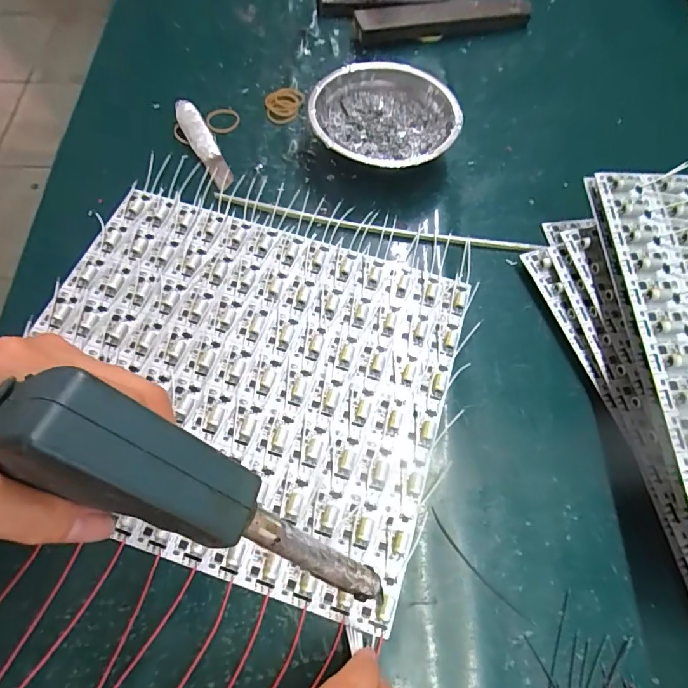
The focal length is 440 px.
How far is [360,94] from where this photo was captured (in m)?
0.408

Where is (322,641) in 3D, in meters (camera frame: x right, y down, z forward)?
(-0.012, 0.163, 0.240)

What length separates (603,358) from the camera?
0.296m

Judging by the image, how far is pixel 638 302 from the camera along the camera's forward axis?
0.901ft

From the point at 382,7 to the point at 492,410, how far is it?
44.9 cm

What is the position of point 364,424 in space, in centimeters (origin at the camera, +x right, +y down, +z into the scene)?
(1.4, 5.3, 28.8)

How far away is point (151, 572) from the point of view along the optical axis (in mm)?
249

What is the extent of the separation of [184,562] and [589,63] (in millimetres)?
558

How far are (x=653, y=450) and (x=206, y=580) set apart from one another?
0.913ft

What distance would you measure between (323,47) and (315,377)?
1.199 ft

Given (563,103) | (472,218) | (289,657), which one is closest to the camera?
(289,657)

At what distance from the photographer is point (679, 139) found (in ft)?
1.457

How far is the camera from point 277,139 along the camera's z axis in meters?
0.404

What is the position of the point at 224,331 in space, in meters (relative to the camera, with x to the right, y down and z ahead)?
(-0.085, -0.009, 0.312)

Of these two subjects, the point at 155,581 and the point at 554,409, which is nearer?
the point at 155,581

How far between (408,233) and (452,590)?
0.255m

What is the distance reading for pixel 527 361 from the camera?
1.025ft

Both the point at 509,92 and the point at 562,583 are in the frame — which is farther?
the point at 509,92

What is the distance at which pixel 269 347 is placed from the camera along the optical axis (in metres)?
0.309

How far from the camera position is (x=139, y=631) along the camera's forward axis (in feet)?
0.779

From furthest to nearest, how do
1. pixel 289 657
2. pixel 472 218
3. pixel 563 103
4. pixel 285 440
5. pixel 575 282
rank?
pixel 563 103
pixel 472 218
pixel 575 282
pixel 285 440
pixel 289 657

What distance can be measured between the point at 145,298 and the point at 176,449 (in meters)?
0.207
